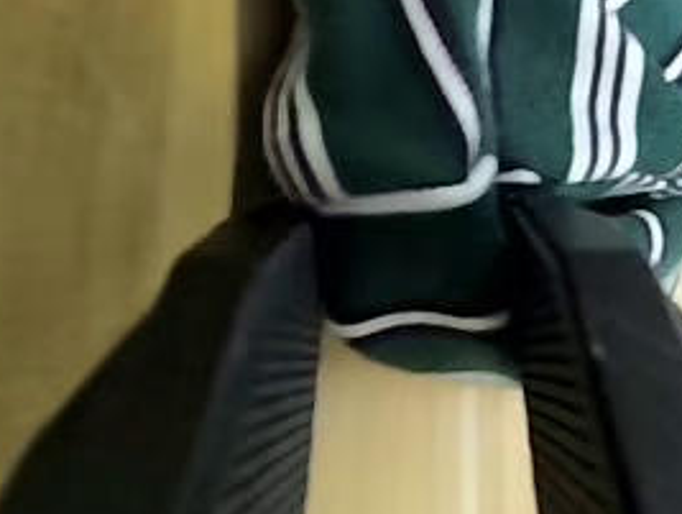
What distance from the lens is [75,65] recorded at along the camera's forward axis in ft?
0.268

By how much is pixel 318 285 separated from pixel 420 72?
2.8 cm

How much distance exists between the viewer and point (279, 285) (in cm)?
7.6

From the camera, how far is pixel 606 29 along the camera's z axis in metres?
0.115

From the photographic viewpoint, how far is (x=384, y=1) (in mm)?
84

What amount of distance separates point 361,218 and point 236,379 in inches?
1.13

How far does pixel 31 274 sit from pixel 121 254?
0.010m

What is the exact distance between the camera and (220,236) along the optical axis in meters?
0.082

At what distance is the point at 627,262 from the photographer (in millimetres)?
73

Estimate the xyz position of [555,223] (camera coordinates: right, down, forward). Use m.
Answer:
(0.022, -0.003, 0.079)

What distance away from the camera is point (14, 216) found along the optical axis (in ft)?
0.261

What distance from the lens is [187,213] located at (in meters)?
0.094

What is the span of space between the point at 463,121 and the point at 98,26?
4.2 cm

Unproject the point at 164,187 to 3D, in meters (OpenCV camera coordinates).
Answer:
(-0.021, -0.008, 0.091)

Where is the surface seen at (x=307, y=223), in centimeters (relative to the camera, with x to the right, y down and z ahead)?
(-0.4, -0.4, 8.8)

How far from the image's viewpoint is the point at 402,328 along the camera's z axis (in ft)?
0.312
